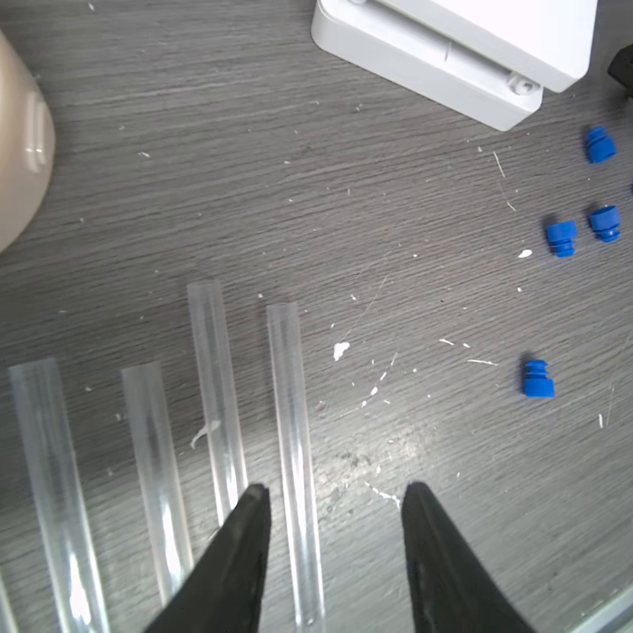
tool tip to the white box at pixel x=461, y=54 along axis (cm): 17
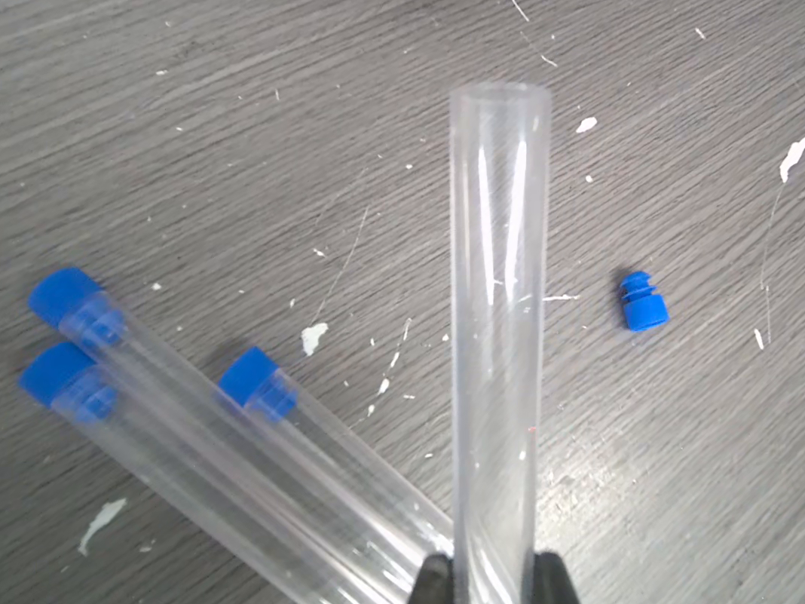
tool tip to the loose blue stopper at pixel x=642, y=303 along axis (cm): 11
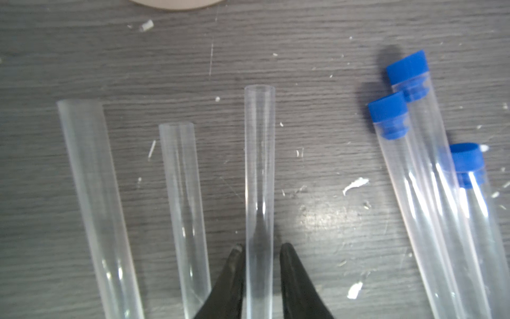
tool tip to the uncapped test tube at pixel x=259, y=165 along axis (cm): 2
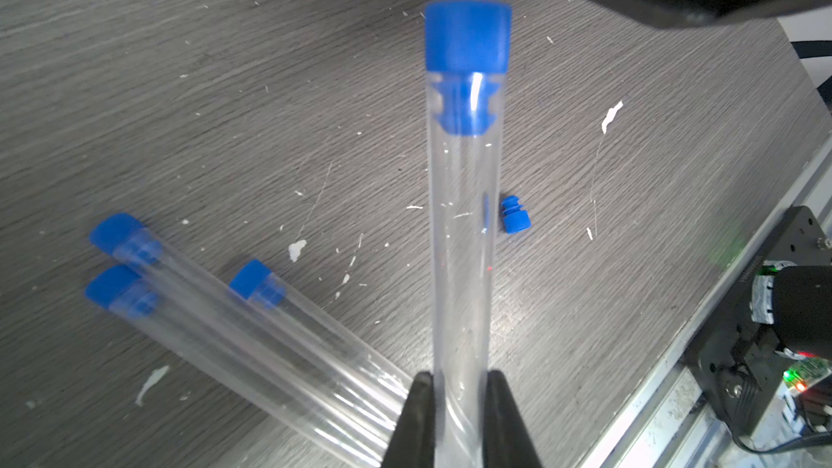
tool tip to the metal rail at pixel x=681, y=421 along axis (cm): 8
